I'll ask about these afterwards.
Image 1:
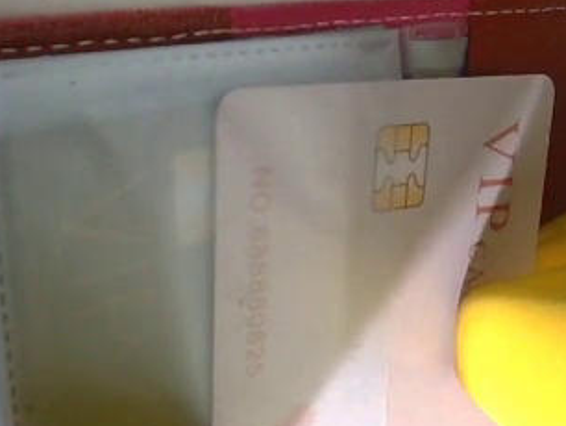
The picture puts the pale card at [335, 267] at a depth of 96 millimetres.
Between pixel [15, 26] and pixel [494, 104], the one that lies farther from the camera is pixel [494, 104].
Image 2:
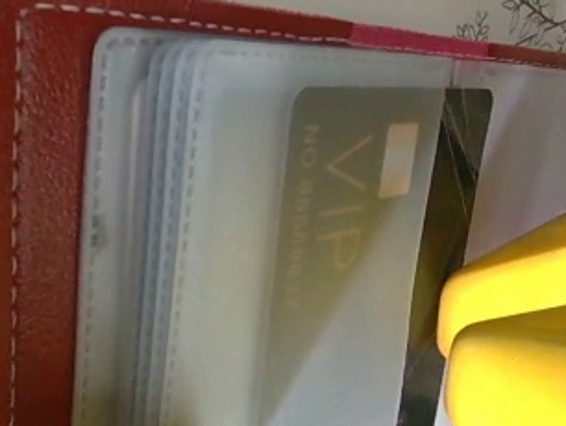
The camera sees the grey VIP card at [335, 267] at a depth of 105 millimetres.
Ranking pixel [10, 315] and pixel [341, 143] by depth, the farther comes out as pixel [341, 143].
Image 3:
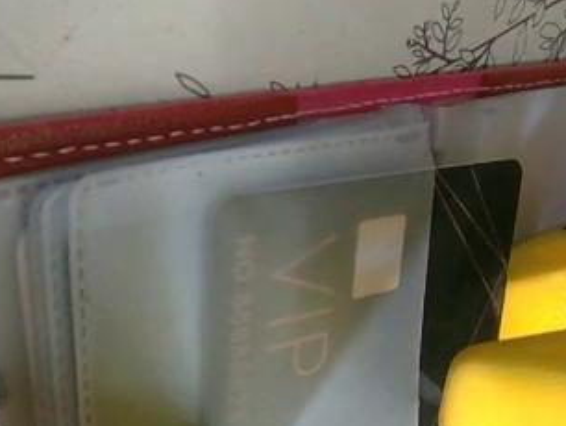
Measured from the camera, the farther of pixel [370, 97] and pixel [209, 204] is pixel [370, 97].
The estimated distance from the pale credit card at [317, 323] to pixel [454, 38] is 54 millimetres.
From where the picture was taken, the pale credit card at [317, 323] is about 101 millimetres away.
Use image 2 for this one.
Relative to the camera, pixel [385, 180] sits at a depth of 110 millimetres.
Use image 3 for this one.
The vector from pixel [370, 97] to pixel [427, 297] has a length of 34 millimetres.
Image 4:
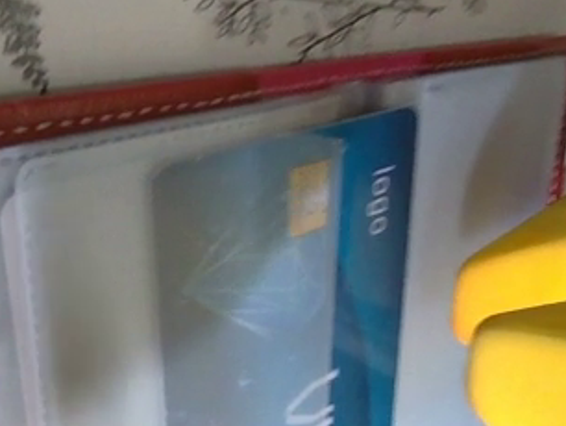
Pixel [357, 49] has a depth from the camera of 125 millimetres.
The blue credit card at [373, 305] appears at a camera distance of 138 millimetres.
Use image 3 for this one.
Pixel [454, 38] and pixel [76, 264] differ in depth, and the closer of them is pixel [76, 264].
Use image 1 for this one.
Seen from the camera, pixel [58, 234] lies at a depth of 73 millimetres.
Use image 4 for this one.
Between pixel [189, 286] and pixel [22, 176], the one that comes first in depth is pixel [22, 176].
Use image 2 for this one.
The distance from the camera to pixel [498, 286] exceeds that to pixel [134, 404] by 45 millimetres.
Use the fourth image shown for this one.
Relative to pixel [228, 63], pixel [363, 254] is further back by 27 millimetres.
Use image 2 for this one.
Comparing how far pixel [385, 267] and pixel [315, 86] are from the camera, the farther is pixel [385, 267].
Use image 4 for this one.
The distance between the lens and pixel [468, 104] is 148 millimetres.
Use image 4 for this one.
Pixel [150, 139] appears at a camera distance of 94 millimetres.
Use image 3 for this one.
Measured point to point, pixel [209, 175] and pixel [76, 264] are 19 millimetres apart.
